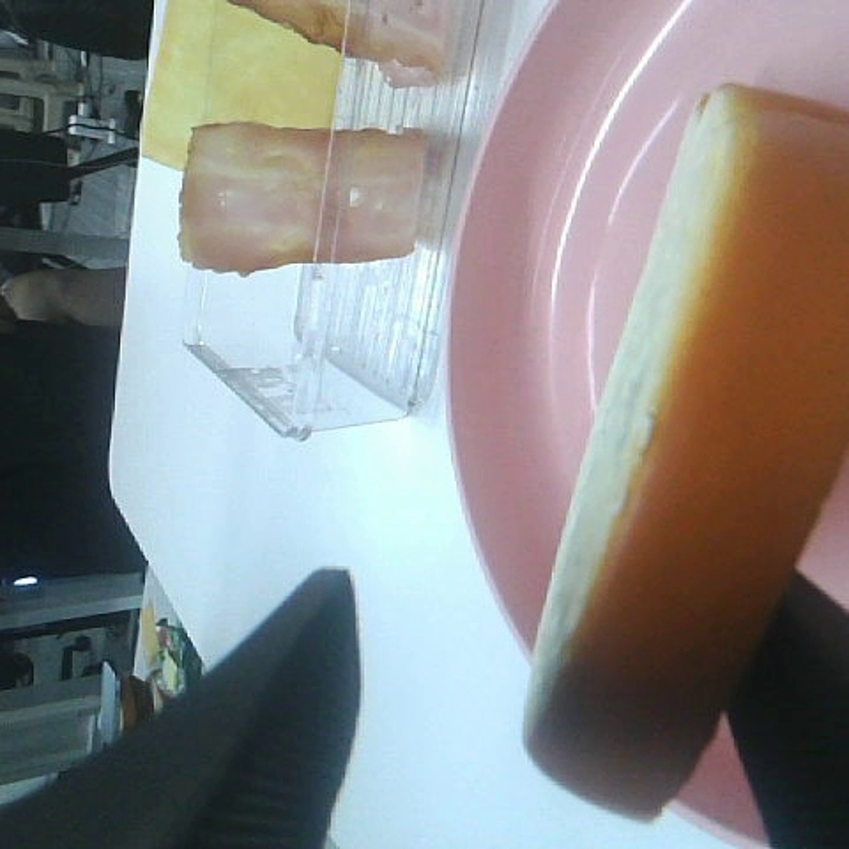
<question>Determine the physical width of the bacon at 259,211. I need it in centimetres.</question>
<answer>About 4.1 centimetres</answer>
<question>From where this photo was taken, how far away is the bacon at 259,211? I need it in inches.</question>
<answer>About 10.7 inches</answer>
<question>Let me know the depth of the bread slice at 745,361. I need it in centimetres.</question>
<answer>About 8.8 centimetres</answer>
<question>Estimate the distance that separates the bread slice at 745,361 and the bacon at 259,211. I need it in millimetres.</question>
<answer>About 218 millimetres</answer>
